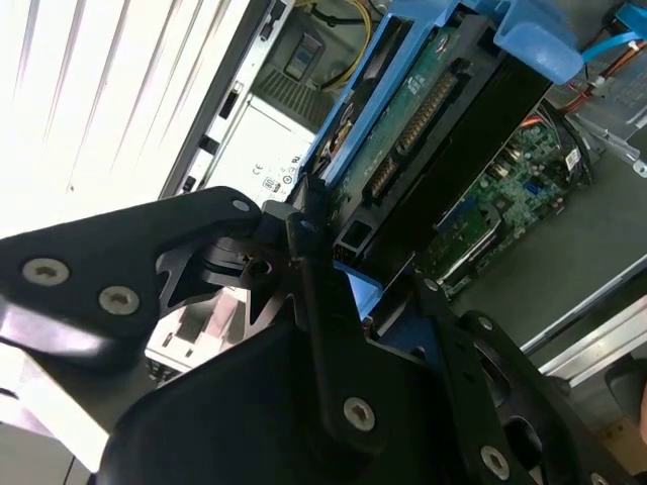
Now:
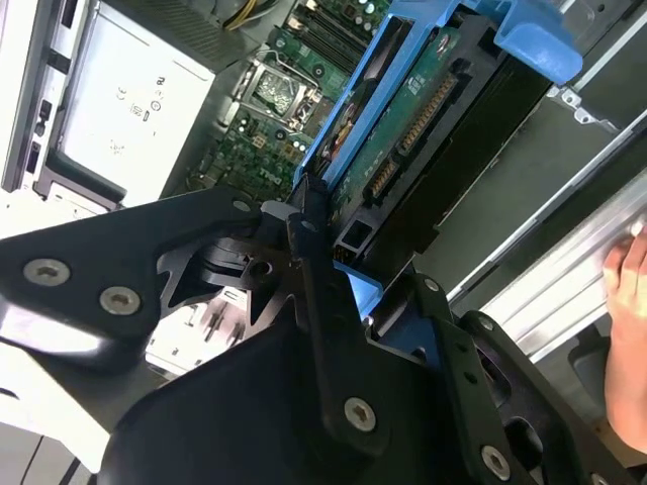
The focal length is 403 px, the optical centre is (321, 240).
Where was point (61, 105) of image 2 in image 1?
[203, 180]
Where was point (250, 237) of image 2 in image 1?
on the gripper
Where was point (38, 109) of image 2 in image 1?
[183, 183]
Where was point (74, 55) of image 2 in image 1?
[224, 139]
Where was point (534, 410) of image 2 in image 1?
on the gripper
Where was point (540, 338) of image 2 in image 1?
[581, 363]
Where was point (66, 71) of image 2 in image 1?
[214, 152]
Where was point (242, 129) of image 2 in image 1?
hidden
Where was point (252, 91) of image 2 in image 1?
hidden
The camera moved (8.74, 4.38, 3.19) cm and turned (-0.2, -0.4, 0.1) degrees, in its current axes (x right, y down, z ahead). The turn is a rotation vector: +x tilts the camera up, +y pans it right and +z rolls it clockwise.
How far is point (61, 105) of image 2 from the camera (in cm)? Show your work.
In image 1: (203, 180)
Lens distortion: small
With the camera's turn undone = (203, 180) rotated by (0.2, 0.4, -0.1) degrees = (206, 179)
Parallax in x = 206 - 61 = 145 px
Pixels from centre = 206 - 321 = -115 px
Depth = (focal length * move right - pixels from centre * move ahead) / parallax = (403 * 8.74 - (-115) * 3.19) / 145 = (3522.22 - (-366.85)) / 145 = 3889.07 / 145 = 26.8 cm
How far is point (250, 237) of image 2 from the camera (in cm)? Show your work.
In image 1: it moves with the camera, so can't triangulate
Estimated depth ~ 11.0 cm
